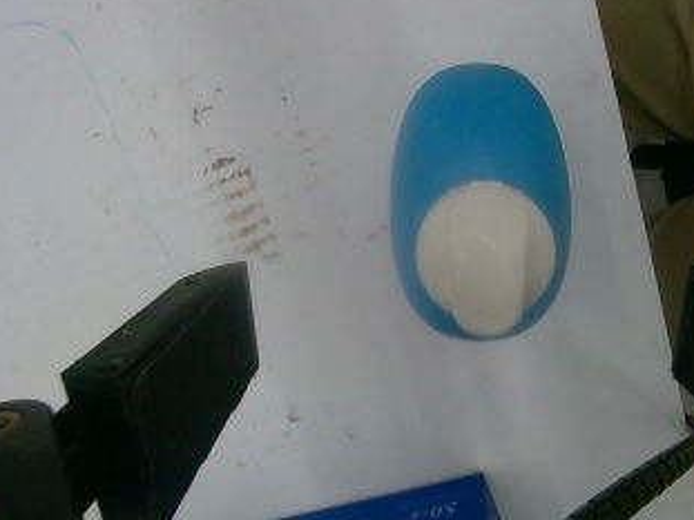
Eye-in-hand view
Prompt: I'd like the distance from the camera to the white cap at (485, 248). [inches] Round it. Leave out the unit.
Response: 4

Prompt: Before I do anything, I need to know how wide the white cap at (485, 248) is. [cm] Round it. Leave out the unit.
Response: 3

